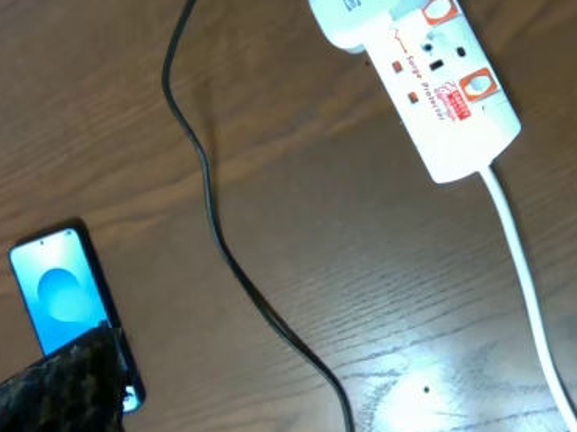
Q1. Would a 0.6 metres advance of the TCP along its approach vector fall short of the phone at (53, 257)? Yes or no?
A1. No

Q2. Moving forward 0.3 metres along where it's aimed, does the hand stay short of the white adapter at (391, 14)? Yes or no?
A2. No

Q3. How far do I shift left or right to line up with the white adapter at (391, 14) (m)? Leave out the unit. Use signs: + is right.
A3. 0.018

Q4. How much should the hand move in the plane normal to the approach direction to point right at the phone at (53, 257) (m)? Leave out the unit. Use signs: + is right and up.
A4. [-0.246, -0.160]

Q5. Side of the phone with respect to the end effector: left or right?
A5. left

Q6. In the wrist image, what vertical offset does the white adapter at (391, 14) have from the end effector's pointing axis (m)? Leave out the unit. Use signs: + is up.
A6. 0.032

